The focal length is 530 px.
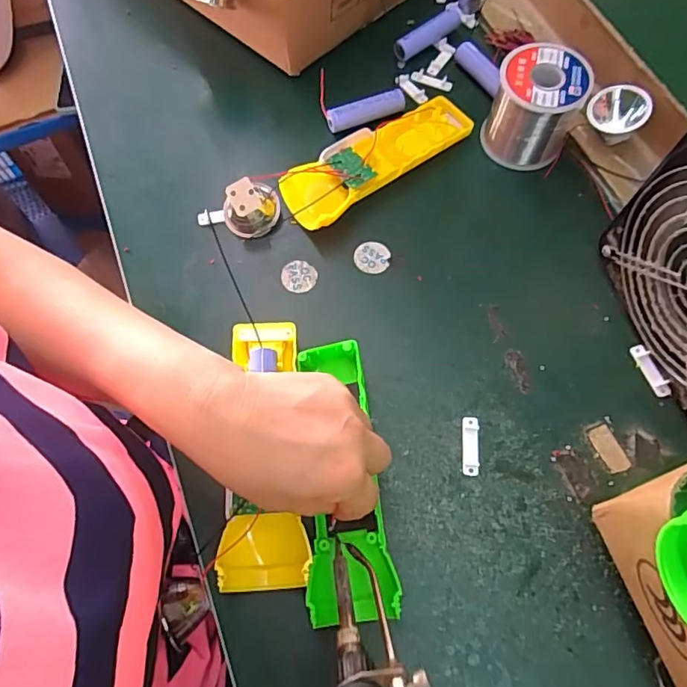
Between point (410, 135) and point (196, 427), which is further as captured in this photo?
point (410, 135)

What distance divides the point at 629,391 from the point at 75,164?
118.2 centimetres

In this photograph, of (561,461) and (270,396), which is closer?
(270,396)

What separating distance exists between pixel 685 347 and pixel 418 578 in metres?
0.214

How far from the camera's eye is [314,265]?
0.398 meters

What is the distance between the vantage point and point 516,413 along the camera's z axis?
13.88 inches

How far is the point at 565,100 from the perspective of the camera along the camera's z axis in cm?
37.3

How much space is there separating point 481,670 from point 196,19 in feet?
1.918

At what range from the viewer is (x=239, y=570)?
1.015 ft

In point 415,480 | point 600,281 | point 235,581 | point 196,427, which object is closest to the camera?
point 196,427

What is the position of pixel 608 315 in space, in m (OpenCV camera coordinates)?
(0.189, -0.021, 0.377)

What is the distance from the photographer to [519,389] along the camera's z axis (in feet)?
1.175

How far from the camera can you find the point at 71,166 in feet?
3.746

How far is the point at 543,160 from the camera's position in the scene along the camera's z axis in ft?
1.395

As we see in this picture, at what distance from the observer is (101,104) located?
470 millimetres

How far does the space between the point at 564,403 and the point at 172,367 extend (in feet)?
0.824

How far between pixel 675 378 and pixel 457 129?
246mm

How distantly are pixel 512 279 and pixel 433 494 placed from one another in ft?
0.541

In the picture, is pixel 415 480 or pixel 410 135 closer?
pixel 415 480

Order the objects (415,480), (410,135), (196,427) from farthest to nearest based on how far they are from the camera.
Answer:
(410,135), (415,480), (196,427)

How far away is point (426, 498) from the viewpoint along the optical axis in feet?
1.093

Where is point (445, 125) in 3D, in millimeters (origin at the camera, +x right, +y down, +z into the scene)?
(84, -179, 428)

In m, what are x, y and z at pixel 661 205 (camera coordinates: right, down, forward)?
(0.188, -0.082, 0.311)
